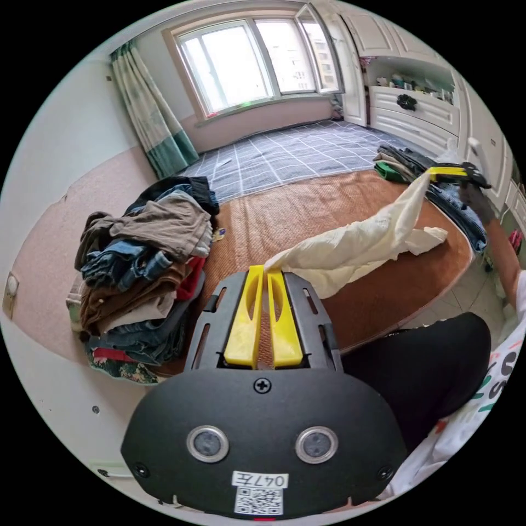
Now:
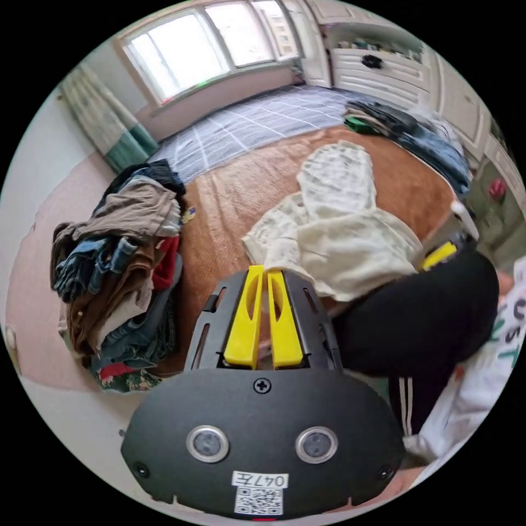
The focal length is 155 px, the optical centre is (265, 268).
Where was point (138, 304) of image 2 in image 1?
[159, 309]
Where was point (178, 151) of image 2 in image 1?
[217, 168]
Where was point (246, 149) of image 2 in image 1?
[280, 182]
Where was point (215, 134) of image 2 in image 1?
[253, 159]
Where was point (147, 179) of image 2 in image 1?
[187, 196]
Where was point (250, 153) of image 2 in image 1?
[283, 187]
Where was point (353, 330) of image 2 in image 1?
[348, 373]
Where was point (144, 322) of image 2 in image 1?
[160, 326]
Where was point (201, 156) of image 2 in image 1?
[238, 179]
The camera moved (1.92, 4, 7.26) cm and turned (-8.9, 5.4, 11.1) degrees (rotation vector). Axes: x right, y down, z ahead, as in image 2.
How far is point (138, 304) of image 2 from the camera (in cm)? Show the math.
In image 1: (159, 309)
Lens distortion: too large to triangulate
Depth by eye ≈ 44.5 cm
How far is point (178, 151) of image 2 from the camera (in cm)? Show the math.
In image 1: (217, 168)
Lens distortion: too large to triangulate
Depth by eye ≈ 182.9 cm
